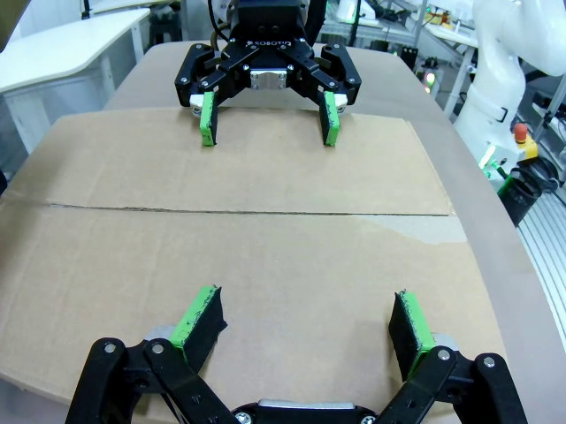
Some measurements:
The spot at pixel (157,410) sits 0.115 metres from the camera.
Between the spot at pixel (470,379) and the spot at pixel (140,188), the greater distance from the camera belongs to the spot at pixel (140,188).
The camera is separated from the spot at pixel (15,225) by 0.176 metres.
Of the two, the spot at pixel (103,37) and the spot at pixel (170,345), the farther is the spot at pixel (103,37).
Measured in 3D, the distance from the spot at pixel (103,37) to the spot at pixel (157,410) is 1.013 metres.
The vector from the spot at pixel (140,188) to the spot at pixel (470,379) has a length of 0.213 metres.
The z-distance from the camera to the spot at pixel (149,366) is 0.090 metres.
